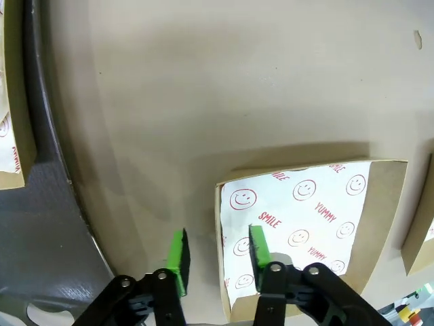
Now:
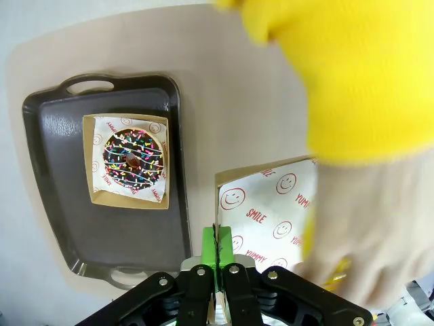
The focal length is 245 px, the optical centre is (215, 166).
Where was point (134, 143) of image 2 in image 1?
out of view
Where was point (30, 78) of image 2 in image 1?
out of view
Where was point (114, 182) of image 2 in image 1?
out of view
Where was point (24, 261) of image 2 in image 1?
out of view
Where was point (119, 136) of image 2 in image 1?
out of view
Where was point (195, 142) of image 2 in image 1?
[86, 9]
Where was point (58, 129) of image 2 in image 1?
out of view
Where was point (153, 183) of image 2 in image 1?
out of view
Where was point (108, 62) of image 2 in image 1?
out of view
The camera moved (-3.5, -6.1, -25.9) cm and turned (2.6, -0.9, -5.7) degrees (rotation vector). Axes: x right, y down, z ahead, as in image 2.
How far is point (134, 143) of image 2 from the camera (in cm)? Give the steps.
Same point in image 1: out of view, so can't triangulate
Depth ≈ 33.0 cm
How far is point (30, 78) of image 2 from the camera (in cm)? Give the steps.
Same point in image 1: out of view, so can't triangulate
Depth ≈ 33.1 cm
